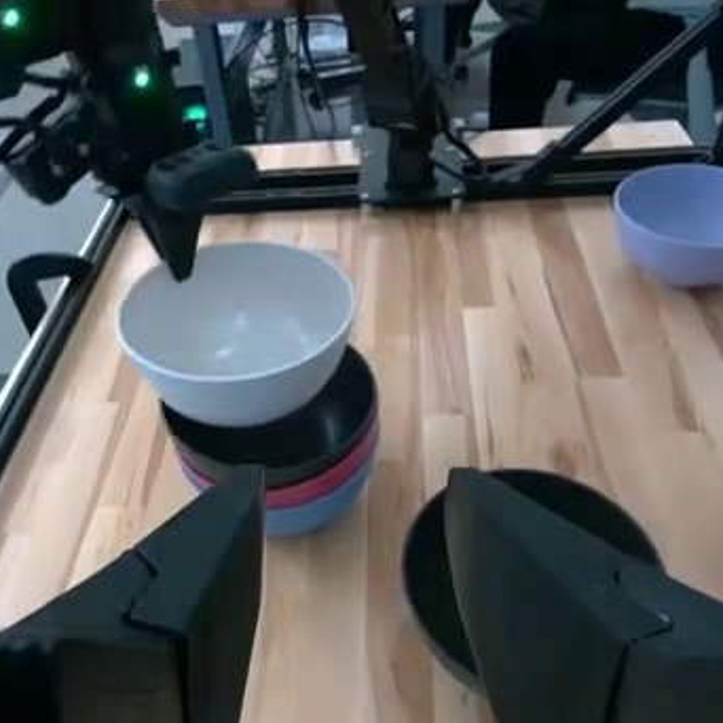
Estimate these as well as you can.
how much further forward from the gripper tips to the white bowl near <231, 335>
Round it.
around 36 centimetres
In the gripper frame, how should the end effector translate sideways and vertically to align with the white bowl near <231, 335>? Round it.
6 centimetres to the left, 8 centimetres down
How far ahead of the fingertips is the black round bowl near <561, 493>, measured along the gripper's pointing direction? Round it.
around 30 centimetres
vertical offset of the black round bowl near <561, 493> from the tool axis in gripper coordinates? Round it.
17 centimetres down
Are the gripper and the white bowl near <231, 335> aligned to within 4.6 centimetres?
nope
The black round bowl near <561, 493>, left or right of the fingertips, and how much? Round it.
16 centimetres to the right
